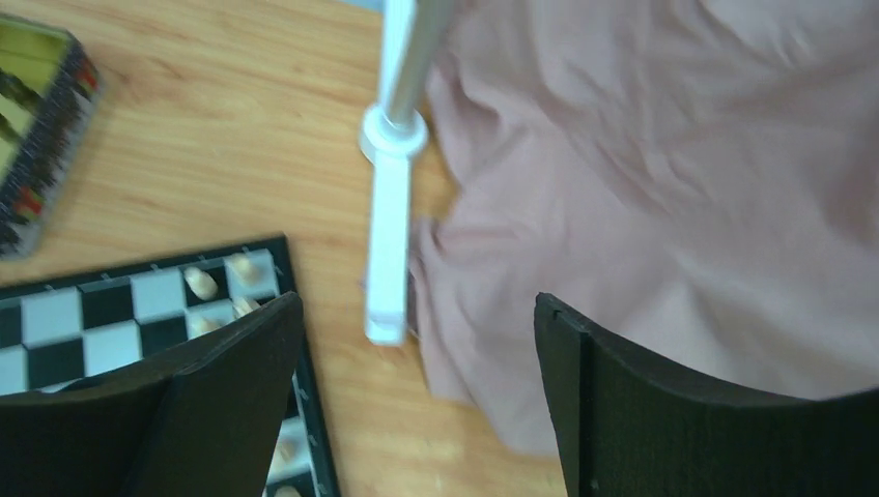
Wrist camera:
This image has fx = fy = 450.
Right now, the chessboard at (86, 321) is 280 millimeters from the gripper tips.
